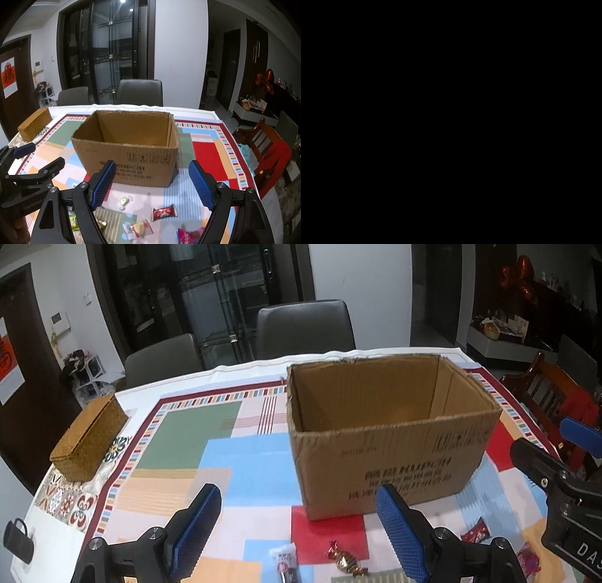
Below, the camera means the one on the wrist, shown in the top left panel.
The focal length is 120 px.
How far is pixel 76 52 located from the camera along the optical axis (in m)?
1.370

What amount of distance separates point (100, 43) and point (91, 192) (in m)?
1.748

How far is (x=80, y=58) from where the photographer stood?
1288 mm

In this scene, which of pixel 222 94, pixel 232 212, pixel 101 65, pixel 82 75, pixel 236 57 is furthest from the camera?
pixel 222 94

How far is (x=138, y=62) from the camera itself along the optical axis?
1276 millimetres

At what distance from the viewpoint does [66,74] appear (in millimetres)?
1418

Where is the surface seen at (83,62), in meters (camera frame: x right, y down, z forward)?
(-1.058, -1.021, 1.338)

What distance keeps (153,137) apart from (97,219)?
0.294 metres

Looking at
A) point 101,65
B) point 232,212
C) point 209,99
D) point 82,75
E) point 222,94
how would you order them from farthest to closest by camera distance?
point 209,99
point 222,94
point 82,75
point 101,65
point 232,212

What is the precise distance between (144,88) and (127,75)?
0.697 m

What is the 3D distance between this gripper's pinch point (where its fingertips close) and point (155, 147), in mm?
71

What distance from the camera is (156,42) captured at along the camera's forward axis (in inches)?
40.25

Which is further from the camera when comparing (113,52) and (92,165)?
(113,52)

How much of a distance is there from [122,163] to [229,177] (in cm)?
33.2

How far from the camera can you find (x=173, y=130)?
0.261m

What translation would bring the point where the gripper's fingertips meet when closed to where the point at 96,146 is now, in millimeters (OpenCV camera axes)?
(-111, -2, 80)

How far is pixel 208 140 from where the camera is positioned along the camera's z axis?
0.449m

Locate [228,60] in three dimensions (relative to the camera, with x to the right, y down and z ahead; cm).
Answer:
(199.5, -179.9, 215.4)

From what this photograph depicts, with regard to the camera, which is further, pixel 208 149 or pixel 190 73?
pixel 190 73

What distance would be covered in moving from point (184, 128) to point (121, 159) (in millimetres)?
365

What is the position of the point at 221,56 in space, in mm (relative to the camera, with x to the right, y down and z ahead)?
(1971, -2063, 2367)

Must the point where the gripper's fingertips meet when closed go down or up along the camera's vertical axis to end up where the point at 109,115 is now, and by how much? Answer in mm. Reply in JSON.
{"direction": "up", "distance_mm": 78}

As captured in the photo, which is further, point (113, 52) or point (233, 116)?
point (233, 116)

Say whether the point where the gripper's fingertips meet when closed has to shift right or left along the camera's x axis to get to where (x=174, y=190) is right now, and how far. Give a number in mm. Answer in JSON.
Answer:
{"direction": "right", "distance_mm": 59}

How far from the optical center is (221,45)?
2243 millimetres

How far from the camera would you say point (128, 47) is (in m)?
1.168

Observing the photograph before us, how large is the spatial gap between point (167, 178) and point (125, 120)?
203 mm
